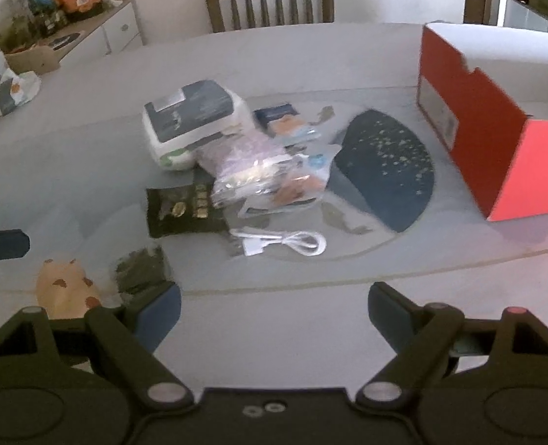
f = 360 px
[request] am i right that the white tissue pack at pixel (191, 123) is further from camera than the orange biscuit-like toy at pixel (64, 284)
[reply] yes
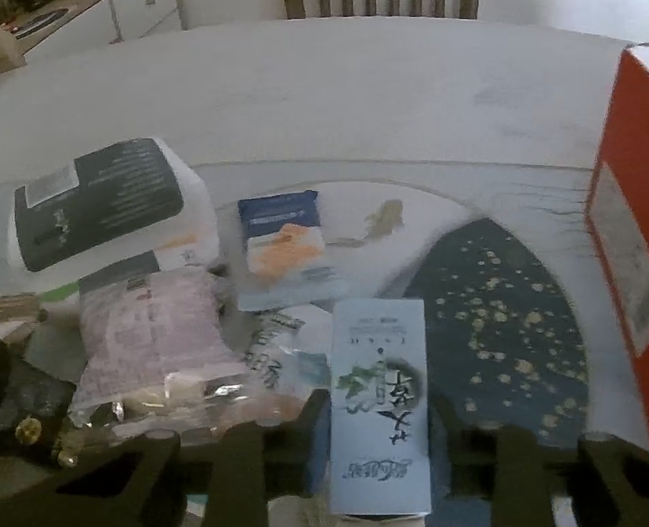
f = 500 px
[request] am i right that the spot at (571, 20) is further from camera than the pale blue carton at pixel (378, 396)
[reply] yes
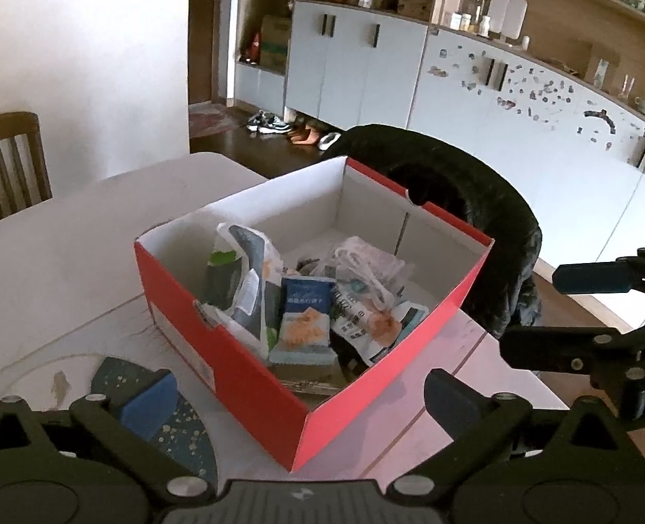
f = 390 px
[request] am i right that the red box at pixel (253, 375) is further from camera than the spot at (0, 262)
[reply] no
